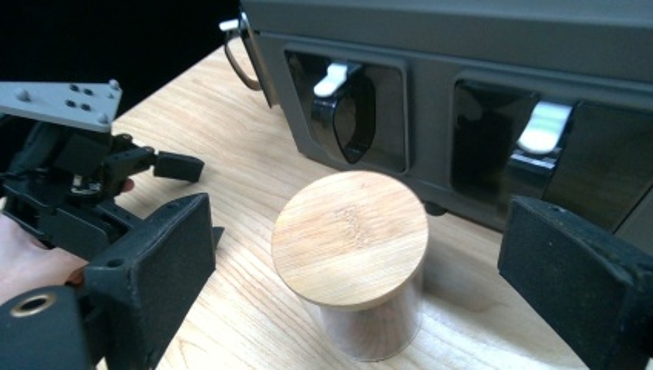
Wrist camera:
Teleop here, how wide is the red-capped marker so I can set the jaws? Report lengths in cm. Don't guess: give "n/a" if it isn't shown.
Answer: n/a
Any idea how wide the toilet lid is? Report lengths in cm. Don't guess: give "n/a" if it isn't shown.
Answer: n/a
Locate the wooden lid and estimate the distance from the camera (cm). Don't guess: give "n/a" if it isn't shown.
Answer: <350, 232>, 14.1 cm
